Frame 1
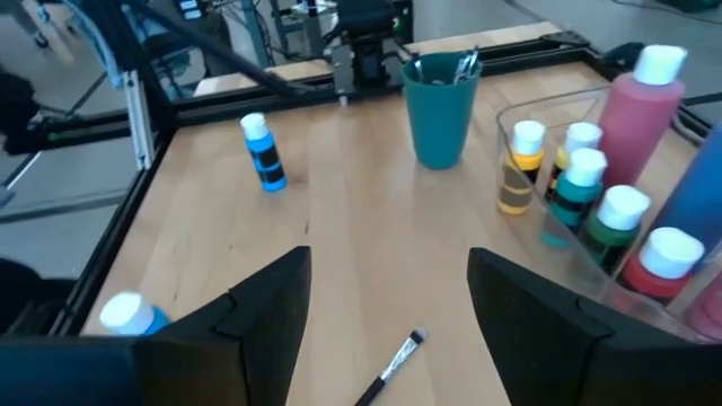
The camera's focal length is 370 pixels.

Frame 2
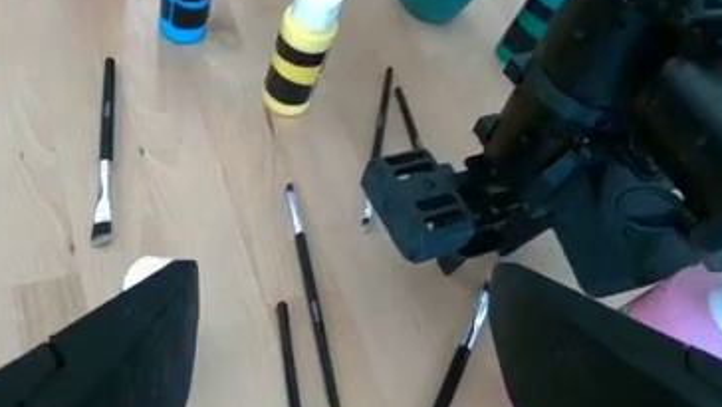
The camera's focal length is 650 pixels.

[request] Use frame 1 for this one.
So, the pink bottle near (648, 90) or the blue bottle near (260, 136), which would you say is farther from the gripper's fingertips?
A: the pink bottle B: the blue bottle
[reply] B
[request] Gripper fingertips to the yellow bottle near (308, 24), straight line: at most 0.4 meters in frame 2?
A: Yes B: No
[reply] A
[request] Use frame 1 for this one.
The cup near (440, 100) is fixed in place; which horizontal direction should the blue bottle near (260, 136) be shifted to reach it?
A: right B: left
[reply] A
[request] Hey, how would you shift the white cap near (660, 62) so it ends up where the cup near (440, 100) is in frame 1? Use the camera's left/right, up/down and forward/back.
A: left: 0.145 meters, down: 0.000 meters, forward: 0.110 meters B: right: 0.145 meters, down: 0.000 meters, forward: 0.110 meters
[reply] A
